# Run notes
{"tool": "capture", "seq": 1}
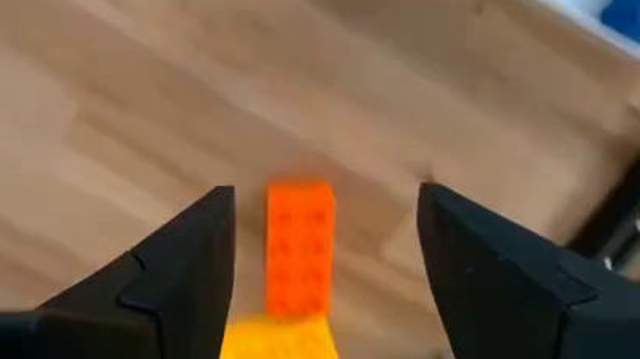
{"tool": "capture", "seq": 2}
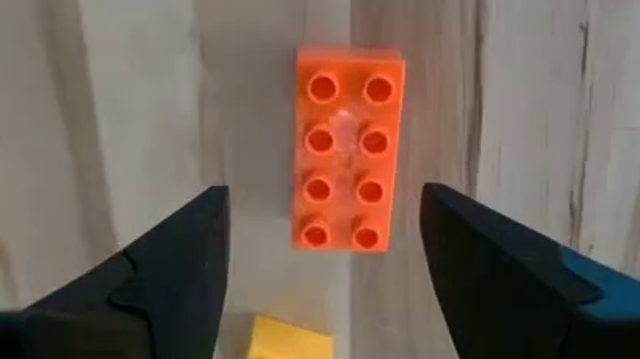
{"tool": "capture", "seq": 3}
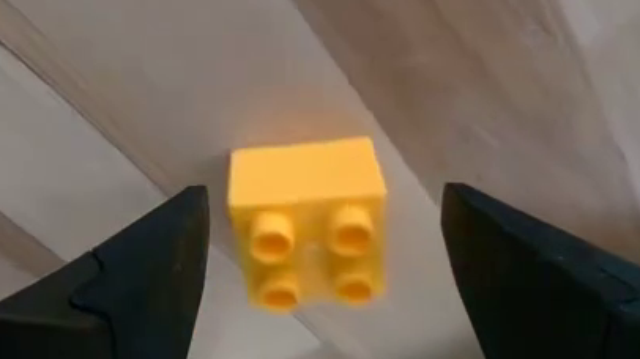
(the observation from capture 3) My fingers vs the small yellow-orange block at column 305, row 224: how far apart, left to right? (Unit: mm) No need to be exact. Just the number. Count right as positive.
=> -6
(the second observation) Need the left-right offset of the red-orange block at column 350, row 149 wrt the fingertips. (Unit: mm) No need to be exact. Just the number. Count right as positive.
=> 10
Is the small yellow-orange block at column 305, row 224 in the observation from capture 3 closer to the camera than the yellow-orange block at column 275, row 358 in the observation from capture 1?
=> yes
